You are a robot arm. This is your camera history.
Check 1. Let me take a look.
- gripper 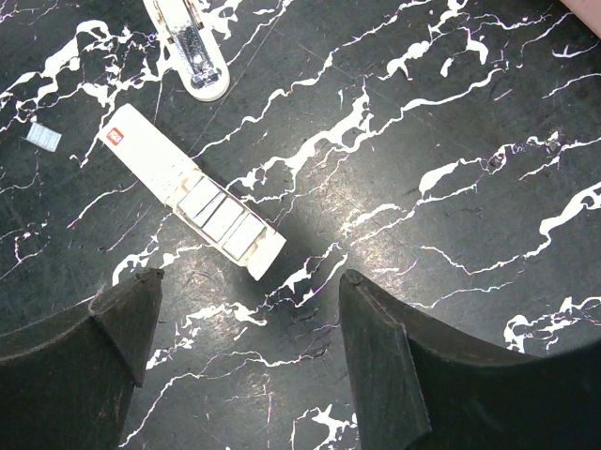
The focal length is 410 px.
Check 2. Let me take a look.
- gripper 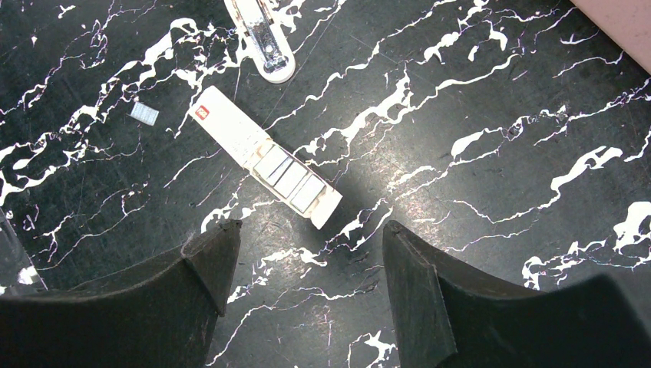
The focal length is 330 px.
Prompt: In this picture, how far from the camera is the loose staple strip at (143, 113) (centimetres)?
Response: 25.6

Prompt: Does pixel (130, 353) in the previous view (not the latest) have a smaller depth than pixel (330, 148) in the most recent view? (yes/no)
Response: Yes.

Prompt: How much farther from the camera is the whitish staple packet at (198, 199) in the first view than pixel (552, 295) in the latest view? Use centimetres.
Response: 18.9

